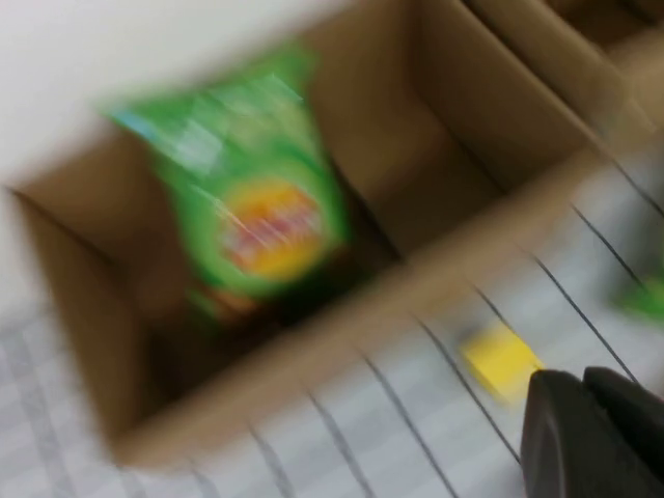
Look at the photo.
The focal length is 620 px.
* **the point at (637,227) depth value:** 489 millimetres
* **the yellow cube at (501,358) depth from viewpoint:** 428 millimetres
* **the point at (259,38) range from camera:** 433 millimetres
* **depth at the point at (359,344):** 386 millimetres
* **the point at (624,430) distance from viewpoint:** 90 millimetres
* **camera-nearest of the point at (506,236) and the point at (407,383):** the point at (506,236)
* **the point at (498,227) distance from lens:** 346 millimetres
